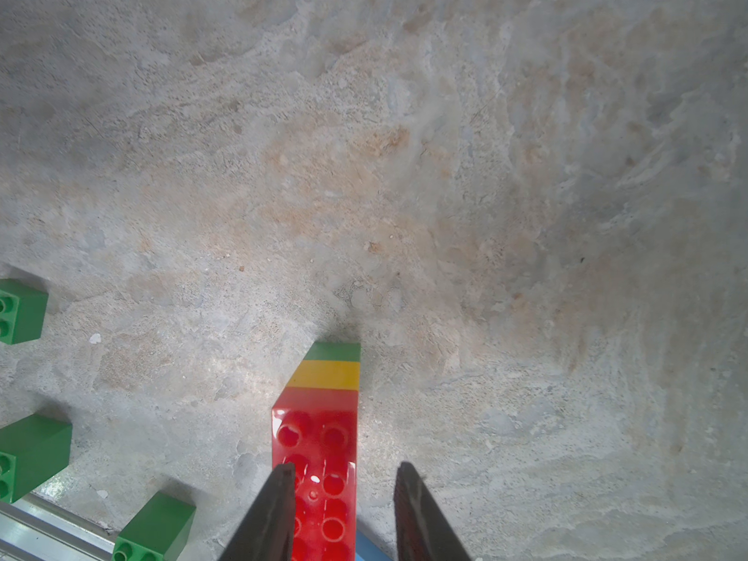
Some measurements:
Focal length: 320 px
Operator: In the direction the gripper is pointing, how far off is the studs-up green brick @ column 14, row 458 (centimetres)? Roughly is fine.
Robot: 7 cm.
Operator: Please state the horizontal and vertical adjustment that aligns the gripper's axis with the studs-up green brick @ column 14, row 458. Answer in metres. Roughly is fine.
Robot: Left by 0.21 m / down by 0.09 m.
